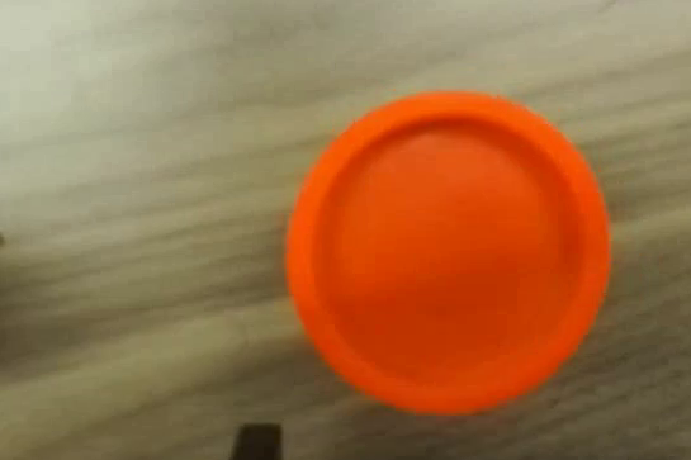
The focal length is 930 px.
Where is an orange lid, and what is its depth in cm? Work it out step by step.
Location: (448, 231)
Edge pixels: (287, 252), (609, 252)
Span in pixels = 609 − 287 = 322 px
Physical span ≈ 5.0 cm
Depth = focal length × physical span / span in pixels = 930 × 5.0 / 322 = 14.4 cm
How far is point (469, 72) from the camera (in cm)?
19.4
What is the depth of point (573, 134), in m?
0.20
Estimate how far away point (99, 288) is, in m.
0.20
